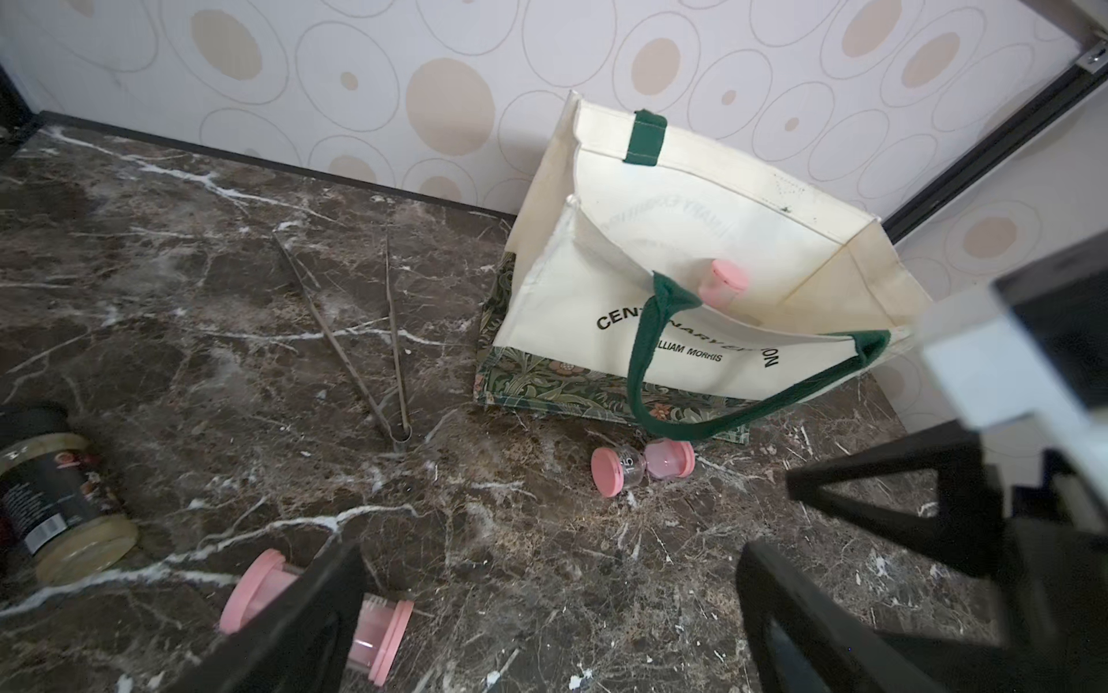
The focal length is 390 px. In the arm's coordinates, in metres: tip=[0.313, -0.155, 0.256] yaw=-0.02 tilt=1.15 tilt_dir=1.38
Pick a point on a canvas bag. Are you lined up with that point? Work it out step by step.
Canvas bag: pixel (602, 338)
Going straight down, the gripper lands at: (430, 629)
Offset right in the picture ≈ 0.093 m
Offset up in the picture ≈ 0.183 m
Picture right, in the arm's axes = (cos(yaw), sin(yaw)) = (cos(-0.02), sin(-0.02)) = (1.000, -0.020)
Picture up, in the arm's axes = (-sin(yaw), cos(yaw)) = (0.020, 1.000)
Move = offset right × picture right + offset up × picture up = 0.093 × (1.000, -0.020) + 0.183 × (0.020, 1.000) = (0.097, 0.181) m
Target = tip + move = (0.313, -0.155) + (0.097, 0.181) = (0.410, 0.026) m
Length of the move = √(0.097² + 0.181²) = 0.205 m
Lined up (within 0.02 m)? 0.205 ≥ 0.02, so no
